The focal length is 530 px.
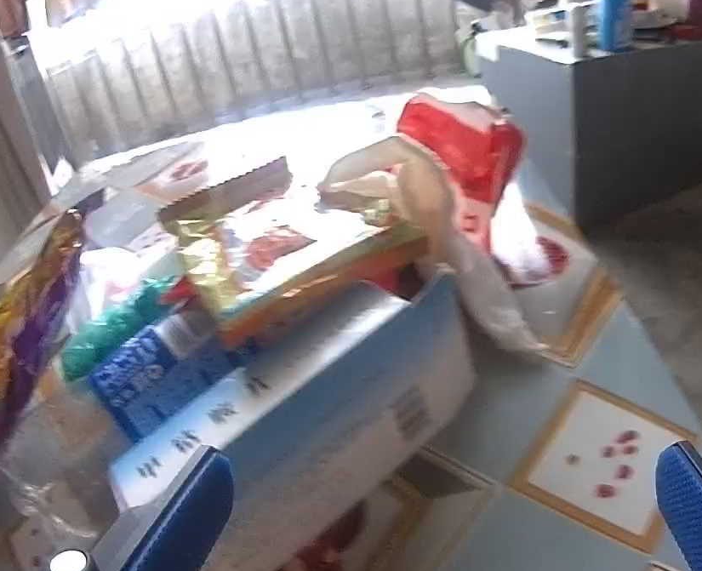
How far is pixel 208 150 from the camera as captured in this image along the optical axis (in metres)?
0.727

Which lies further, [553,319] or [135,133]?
[135,133]

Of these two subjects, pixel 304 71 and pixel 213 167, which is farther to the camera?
pixel 304 71

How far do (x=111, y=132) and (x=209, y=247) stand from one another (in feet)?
8.407

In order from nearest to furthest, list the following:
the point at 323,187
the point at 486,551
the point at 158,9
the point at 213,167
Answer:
1. the point at 486,551
2. the point at 323,187
3. the point at 213,167
4. the point at 158,9

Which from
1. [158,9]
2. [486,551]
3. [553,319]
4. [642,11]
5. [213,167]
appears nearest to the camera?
[486,551]

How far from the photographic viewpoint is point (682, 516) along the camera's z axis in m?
0.081

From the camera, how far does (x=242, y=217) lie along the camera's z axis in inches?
11.09

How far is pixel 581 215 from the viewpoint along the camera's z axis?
1.068 meters

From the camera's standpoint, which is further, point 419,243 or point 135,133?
point 135,133

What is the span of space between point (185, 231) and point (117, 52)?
240.7 centimetres

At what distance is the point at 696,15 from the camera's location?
3.013ft

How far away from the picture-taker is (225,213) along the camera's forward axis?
28.9cm

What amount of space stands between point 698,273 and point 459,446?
930 millimetres

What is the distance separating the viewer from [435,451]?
0.271 meters

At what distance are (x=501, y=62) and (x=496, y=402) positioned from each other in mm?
1040

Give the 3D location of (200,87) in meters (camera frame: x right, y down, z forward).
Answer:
(-0.746, -0.934, 2.310)

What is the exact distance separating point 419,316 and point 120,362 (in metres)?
0.147

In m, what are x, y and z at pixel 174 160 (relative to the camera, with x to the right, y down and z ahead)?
(-0.268, -0.185, 0.739)

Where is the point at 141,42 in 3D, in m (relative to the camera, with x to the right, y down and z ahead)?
(-1.029, -1.125, 2.144)

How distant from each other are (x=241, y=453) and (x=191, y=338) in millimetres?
86

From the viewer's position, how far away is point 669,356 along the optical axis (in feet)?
2.591

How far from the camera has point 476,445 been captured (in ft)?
0.875
